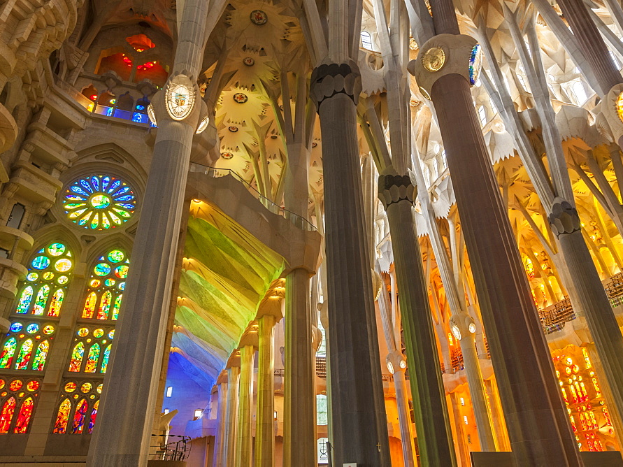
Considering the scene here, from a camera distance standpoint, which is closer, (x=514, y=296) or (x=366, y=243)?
(x=514, y=296)

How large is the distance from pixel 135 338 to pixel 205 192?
577 cm

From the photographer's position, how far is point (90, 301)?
12014 mm

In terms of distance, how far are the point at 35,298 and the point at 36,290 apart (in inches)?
8.4

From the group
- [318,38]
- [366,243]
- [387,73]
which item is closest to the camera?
[366,243]

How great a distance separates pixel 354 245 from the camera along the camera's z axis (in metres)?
7.29

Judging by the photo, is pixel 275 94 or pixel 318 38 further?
pixel 275 94

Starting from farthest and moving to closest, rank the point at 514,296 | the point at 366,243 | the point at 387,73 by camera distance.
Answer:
the point at 387,73
the point at 366,243
the point at 514,296

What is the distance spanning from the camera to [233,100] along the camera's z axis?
1630cm

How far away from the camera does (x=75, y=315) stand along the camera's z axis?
1142cm

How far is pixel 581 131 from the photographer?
15.5 m

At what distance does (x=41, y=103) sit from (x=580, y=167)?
18.9m

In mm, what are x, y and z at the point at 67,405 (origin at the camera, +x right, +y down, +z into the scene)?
(-6076, 4277, 10614)

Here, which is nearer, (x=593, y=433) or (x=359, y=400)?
(x=359, y=400)

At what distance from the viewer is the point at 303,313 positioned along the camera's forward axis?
10901mm

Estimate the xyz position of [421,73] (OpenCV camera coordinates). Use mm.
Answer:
(1940, -2803, 7409)

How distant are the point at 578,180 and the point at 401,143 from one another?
11.5m

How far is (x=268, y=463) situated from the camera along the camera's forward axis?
11.9 meters

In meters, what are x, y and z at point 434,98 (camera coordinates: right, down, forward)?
(2.14, -2.34, 7.34)

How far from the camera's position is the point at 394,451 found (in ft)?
81.0

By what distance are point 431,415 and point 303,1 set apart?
32.9ft

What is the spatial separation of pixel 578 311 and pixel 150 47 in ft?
63.3

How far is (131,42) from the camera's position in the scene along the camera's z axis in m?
16.4
